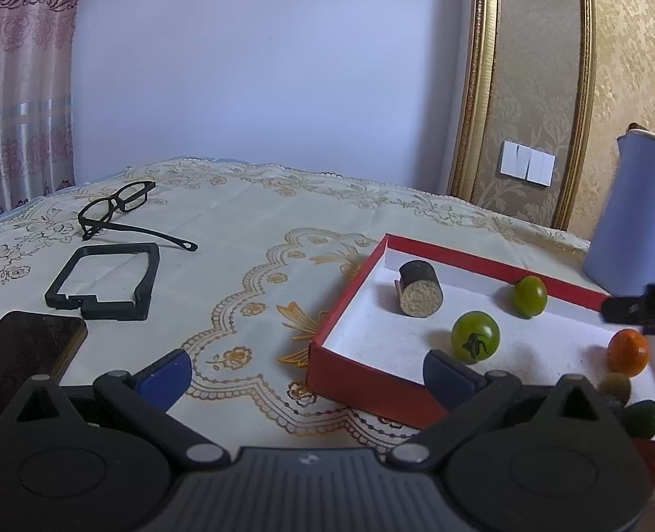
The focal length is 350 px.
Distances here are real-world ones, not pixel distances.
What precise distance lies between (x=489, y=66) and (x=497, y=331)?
31.14 inches

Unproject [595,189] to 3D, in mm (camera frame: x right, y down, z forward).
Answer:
(844, -237, 844)

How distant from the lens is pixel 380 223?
45.3 centimetres

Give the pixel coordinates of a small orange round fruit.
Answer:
(628,352)

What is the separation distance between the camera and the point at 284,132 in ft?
3.00

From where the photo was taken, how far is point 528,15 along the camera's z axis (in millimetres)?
646

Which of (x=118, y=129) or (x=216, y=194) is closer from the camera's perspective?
(x=216, y=194)

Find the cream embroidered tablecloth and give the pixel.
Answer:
(234,232)

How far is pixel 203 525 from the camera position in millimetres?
40

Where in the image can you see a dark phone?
(3, 364)

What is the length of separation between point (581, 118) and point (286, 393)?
1.04m

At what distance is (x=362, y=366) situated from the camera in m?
0.16

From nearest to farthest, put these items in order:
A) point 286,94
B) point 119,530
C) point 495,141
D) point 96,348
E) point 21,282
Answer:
1. point 119,530
2. point 96,348
3. point 21,282
4. point 495,141
5. point 286,94

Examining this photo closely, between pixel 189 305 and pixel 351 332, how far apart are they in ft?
0.39

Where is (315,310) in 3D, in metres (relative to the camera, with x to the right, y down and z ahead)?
(-0.009, 0.033, 0.255)

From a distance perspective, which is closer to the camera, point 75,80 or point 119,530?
point 119,530

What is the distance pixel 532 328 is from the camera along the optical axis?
26.5 centimetres

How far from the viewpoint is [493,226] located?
0.53 m

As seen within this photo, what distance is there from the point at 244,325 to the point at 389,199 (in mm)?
405

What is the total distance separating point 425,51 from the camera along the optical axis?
0.80 m
